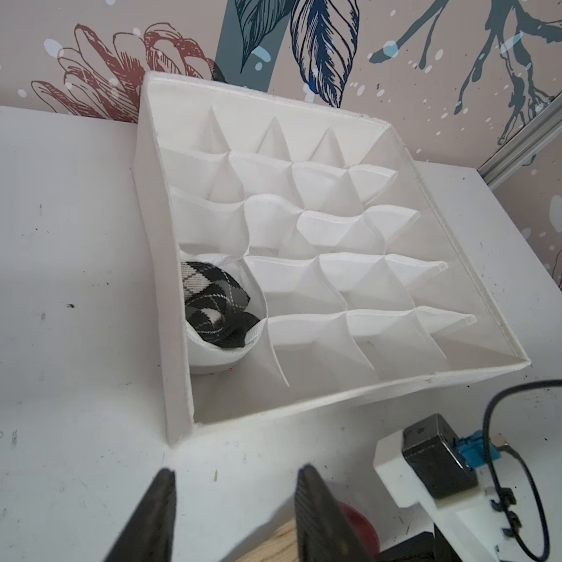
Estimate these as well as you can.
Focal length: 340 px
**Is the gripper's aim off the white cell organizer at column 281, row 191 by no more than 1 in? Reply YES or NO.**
NO.

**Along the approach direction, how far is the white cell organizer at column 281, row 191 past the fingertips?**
32 cm.

